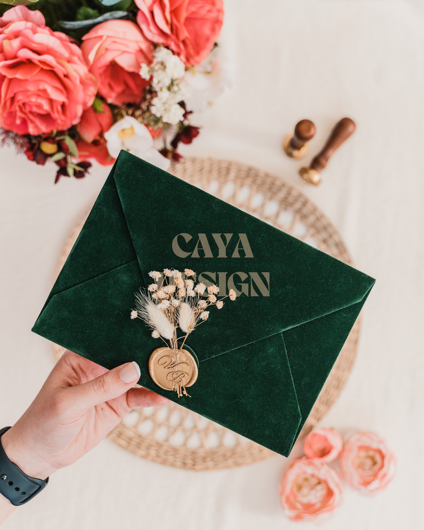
How far does the camera sit from the gold wax seal?
Answer:
Approximately 38.1 cm.
I want to know how far the dried baby's breath sprig at (176, 305) is from pixel (292, 280).
Answer:
Approximately 9.0 cm.
Compute the depth of pixel (292, 280) in camera coordinates.
Answer:
Approximately 38.7 cm.
Tell me the distance between the camera and pixel (381, 110).
Answer:
Approximately 55.7 cm.
Can you tell how far the emerald green envelope at (236, 336) is from the camera?
Answer:
Approximately 38.4 cm.
